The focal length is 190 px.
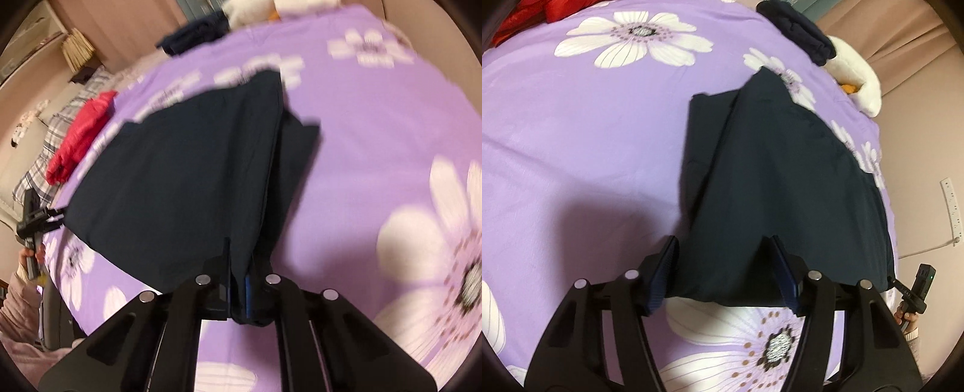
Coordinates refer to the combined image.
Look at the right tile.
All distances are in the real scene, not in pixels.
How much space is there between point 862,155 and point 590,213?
30.33 inches

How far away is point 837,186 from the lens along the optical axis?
0.811ft

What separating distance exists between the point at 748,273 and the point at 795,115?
0.816 feet

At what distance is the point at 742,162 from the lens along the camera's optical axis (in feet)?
0.51

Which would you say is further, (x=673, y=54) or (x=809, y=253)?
(x=673, y=54)

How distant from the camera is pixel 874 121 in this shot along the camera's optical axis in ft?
2.25

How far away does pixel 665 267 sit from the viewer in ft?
0.28

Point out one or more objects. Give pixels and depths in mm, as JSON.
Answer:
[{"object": "dark navy garment", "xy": [771, 181], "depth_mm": 165}, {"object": "white plush toy", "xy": [862, 78], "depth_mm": 527}, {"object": "purple sheet", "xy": [581, 144], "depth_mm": 109}]

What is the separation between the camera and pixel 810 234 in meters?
0.17

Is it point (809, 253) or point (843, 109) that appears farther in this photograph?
point (843, 109)

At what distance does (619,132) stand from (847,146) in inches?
22.21

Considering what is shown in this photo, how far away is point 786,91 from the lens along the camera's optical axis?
0.27 m

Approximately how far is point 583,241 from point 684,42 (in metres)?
0.32

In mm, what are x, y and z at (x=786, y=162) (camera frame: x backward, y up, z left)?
(-191, 33, -69)

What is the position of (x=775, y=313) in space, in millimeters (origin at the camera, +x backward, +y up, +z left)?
(-142, -114, -49)

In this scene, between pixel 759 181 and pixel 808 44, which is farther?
pixel 808 44

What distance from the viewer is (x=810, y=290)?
6.8 centimetres

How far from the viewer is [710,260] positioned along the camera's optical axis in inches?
4.52
